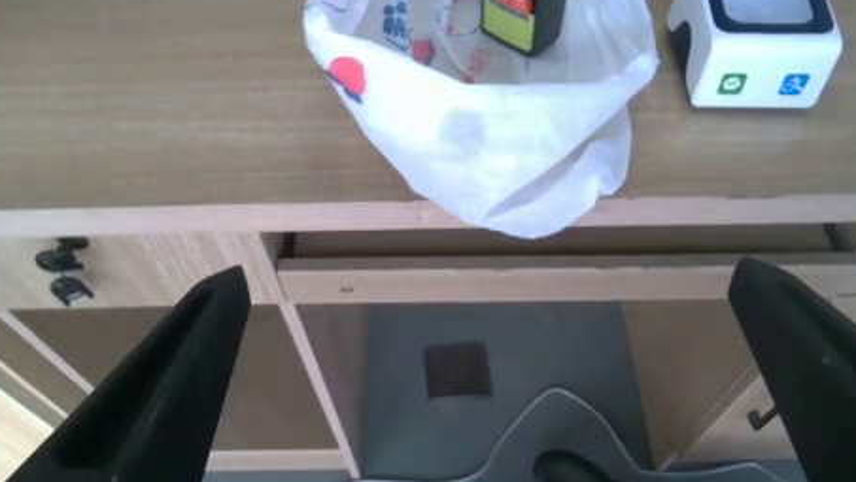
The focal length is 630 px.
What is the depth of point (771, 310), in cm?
11.4
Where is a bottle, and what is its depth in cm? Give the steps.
Position in the image: (528, 21)
Edge pixels: (482, 4), (563, 8)
Apparent size = sqrt((563 - 482)**2 + (8 - 4)**2) = 81 px
Physical size ~ 6.4 cm
Depth = focal length * physical size / apparent size = 630 * 6.4 / 81 = 49.8 cm
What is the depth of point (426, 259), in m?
0.529
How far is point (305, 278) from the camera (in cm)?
52.6
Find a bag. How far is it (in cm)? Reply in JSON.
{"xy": [497, 125], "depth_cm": 36.8}
